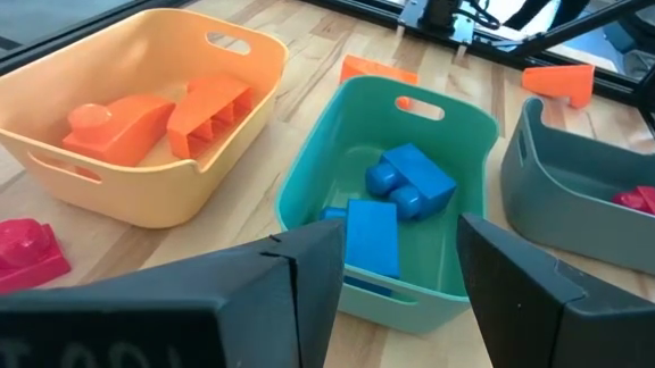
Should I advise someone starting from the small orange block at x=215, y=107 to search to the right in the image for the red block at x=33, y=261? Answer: no
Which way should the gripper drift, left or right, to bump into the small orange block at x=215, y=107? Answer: left
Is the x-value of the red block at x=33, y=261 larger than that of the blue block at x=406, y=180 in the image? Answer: no
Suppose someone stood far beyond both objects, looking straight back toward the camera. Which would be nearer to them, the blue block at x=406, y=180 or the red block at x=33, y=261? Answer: the blue block
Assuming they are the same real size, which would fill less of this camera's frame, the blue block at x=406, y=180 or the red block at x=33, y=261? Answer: the blue block
